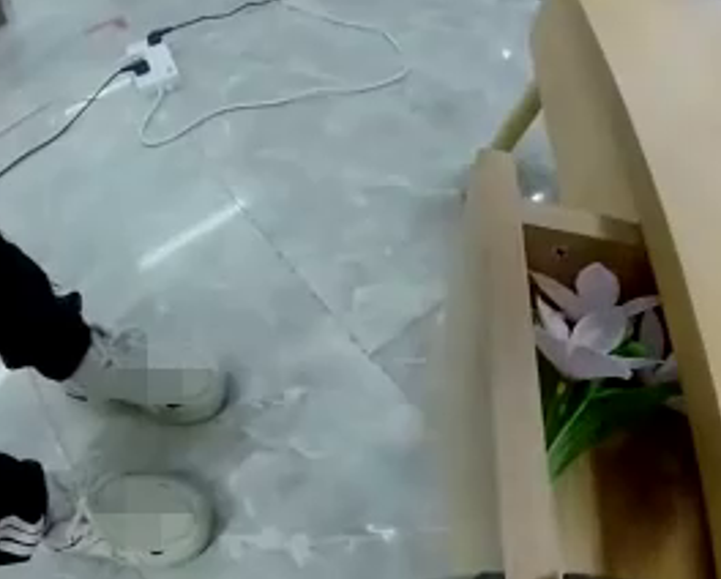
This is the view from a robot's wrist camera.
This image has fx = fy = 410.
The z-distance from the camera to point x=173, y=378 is 52cm.
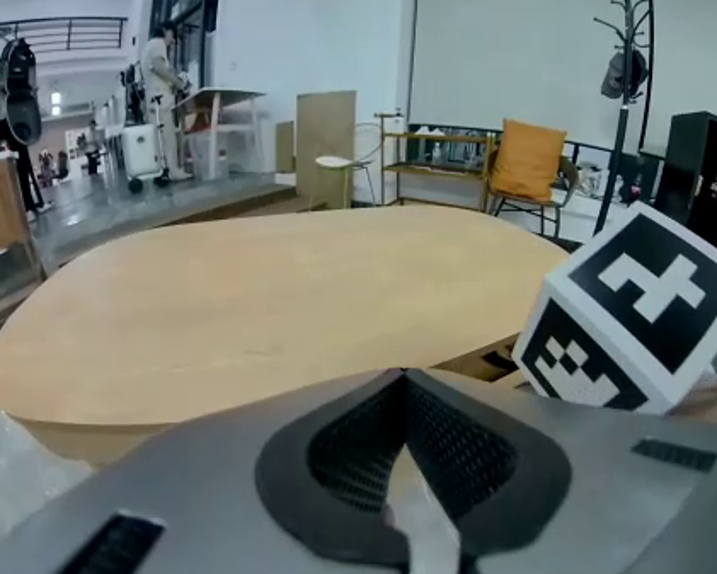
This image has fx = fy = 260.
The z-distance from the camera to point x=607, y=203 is 100cm.
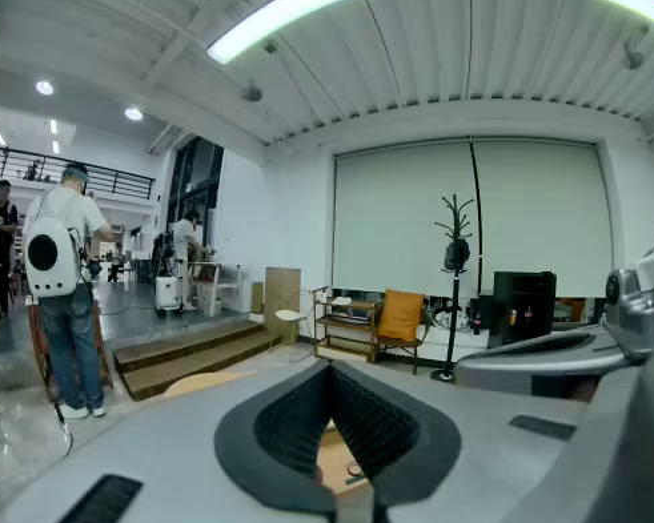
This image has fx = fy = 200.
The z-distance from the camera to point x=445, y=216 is 205cm.
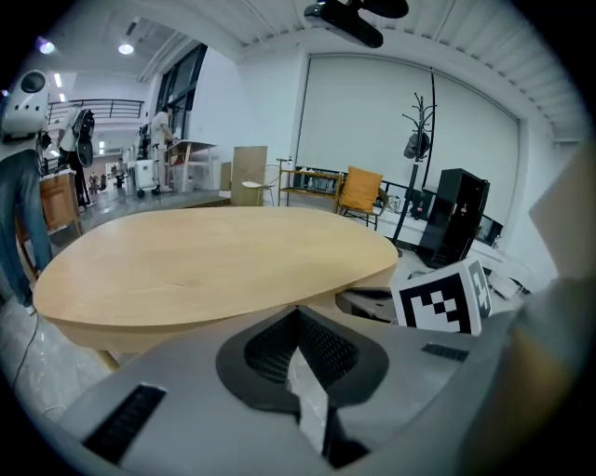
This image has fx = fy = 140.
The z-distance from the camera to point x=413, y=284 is 10cm.
